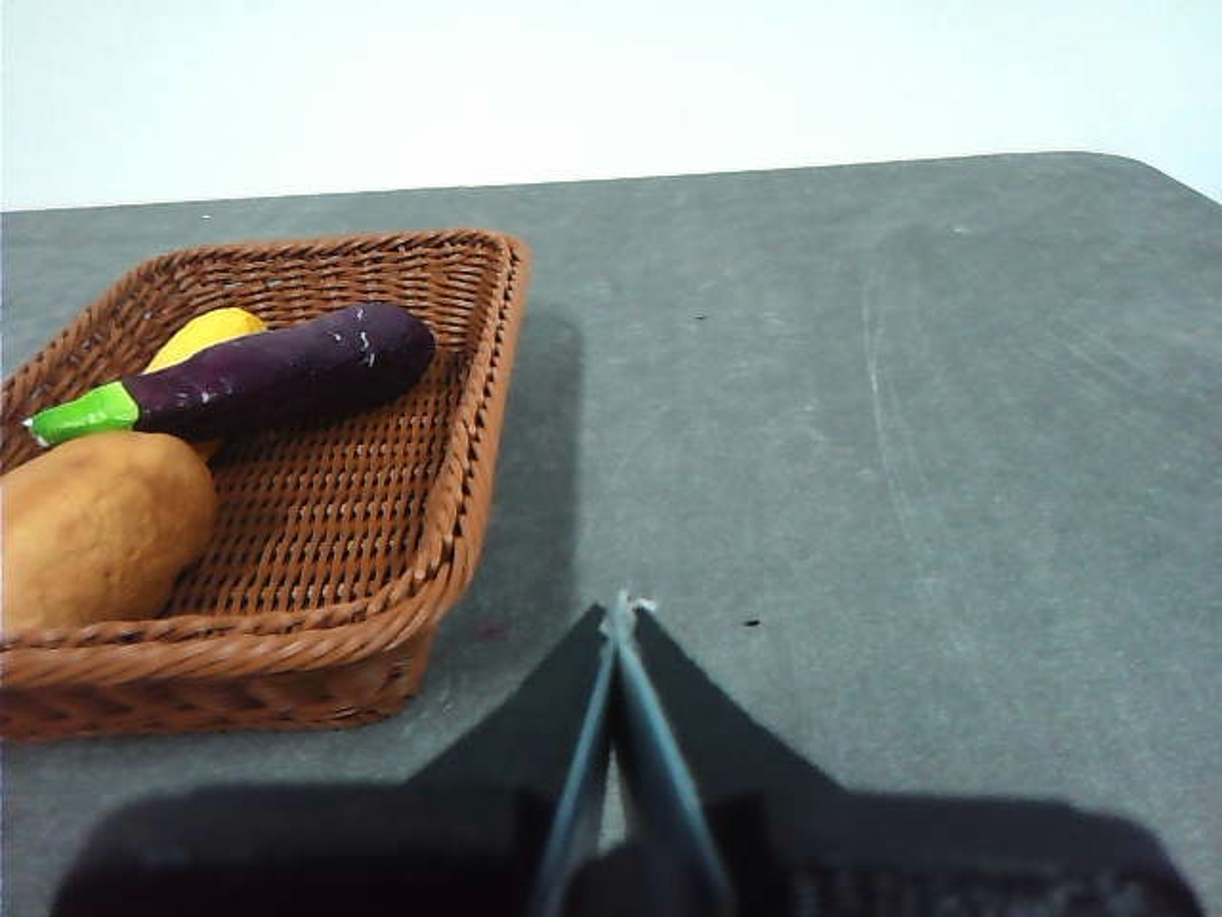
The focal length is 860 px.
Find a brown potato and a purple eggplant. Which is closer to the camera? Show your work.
Brown potato: at (98, 528), depth ≈ 25.8 cm
Purple eggplant: at (266, 373), depth ≈ 33.7 cm
Compare the depths: 25.8 < 33.7
Closer to the camera: brown potato
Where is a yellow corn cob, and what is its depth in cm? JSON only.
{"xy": [205, 331], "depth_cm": 37.4}
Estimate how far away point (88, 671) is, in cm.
20.7
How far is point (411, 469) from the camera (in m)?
0.362
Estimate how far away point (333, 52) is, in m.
0.662
